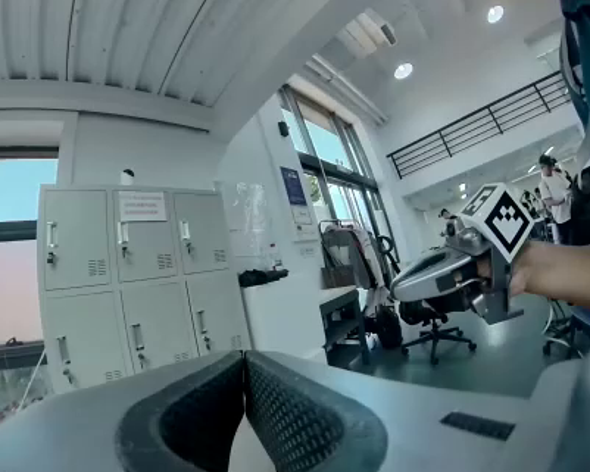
Query: How far is pixel (328, 266) from me, looking through this camera?
(A) 102 in
(B) 67 in
Result: (A) 102 in
Query: Quick one: pixel (272, 405) or pixel (214, 241), which is farther out from the camera?
(A) pixel (272, 405)
(B) pixel (214, 241)
Result: (B) pixel (214, 241)
Query: Taking pixel (193, 137) as the closer one, how much farther is pixel (390, 122)?
(A) 174 in
(B) 92 in
(C) 331 in
Result: (A) 174 in
Query: Please report the distance between the lens and pixel (281, 390).
(A) 3 in
(B) 5 in
(C) 7 in
Result: (A) 3 in
Query: does pixel (184, 265) sit further than 80 in away from the lens
(A) No
(B) Yes
Result: (A) No
Query: Can you estimate how far pixel (184, 265) is from pixel (328, 266)?
(A) 43 in
(B) 128 in
(C) 220 in
(D) 74 in
Result: (D) 74 in
